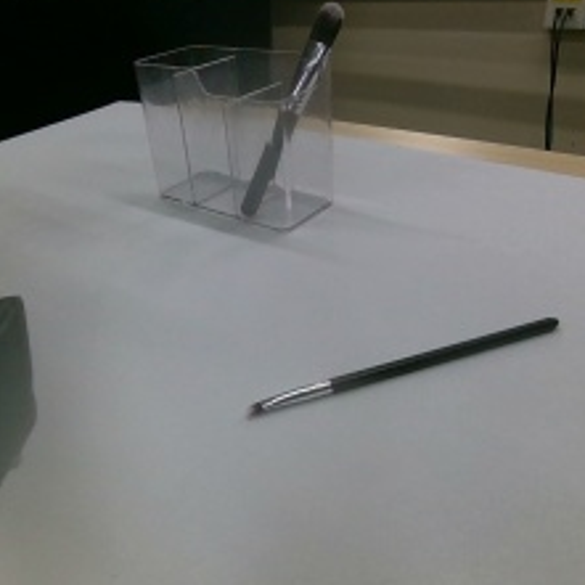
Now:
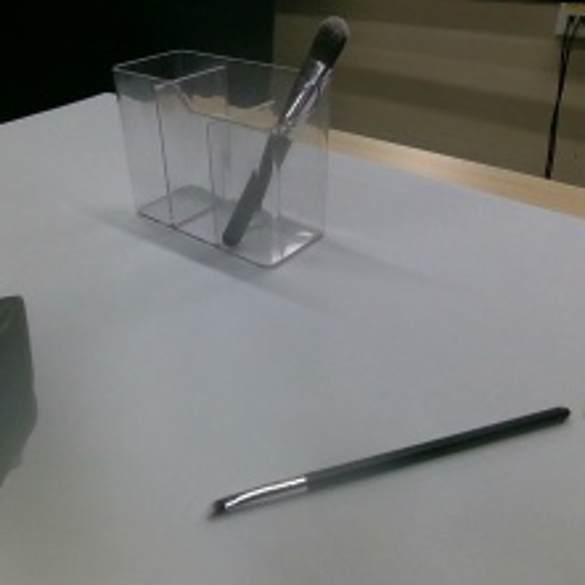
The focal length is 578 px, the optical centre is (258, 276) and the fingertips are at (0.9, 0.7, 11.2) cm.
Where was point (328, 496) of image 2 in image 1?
[349, 397]
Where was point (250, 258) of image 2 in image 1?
[267, 223]
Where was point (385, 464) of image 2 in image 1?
[398, 370]
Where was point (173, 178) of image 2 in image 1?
[193, 162]
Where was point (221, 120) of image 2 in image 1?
[234, 101]
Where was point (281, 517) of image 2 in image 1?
[308, 417]
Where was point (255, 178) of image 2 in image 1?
[268, 149]
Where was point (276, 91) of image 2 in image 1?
[282, 74]
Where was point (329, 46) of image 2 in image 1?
[327, 28]
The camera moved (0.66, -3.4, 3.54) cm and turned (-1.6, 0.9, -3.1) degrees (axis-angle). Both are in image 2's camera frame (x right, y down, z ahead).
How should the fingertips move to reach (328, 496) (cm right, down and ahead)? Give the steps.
Match in image 1: (349, 397)
Lens distortion: small
Corrected for the turn = (349, 397) rotated by (1.6, -0.9, 3.1) degrees = (333, 384)
Shift in y = 384 - 496 = -112 px
Pixels from centre = 384 - 276 = 108 px
Depth = (focal length * move down - pixels from centre * move ahead) / shift = (578 * (-3.4) - 108 * 3.54) / (-112) = (-1965.2 - 382.32) / (-112) = -2347.52 / (-112) = 21.0 cm
Right of the camera = (x - centre x) * depth / focal length = (328 - 258) * 21.0 / 578 = 2.5 cm
Down from the camera = (y - centre y) * depth / focal length = (496 - 276) * 21.0 / 578 = 8.0 cm
Offset = (right, down, depth) - fingertips = (2.5, 8.0, 21.0) - (0.9, 0.7, 11.2) = (1.6, 7.3, 9.8) cm
Between the fingers? no
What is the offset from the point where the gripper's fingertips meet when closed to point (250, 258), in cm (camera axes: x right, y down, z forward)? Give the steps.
Match in image 1: (267, 223)
Lens distortion: small
Corrected for the turn = (267, 223) rotated by (1.6, -0.9, 3.1) degrees = (261, 207)
Shift in y = 207 - 258 = -51 px
Pixels from centre = 207 - 276 = -69 px
Depth = (focal length * move down - pixels from centre * move ahead) / shift = (578 * (-3.4) - (-69) * 3.54) / (-51) = (-1965.2 - (-244.26)) / (-51) = -1720.94 / (-51) = 33.7 cm
Right of the camera = (x - centre x) * depth / focal length = (250 - 258) * 33.7 / 578 = -0.5 cm
Down from the camera = (y - centre y) * depth / focal length = (258 - 276) * 33.7 / 578 = -1.0 cm
Offset = (right, down, depth) - fingertips = (-0.5, -1.0, 33.7) - (0.9, 0.7, 11.2) = (-1.4, -1.7, 22.5) cm
Between the fingers? no
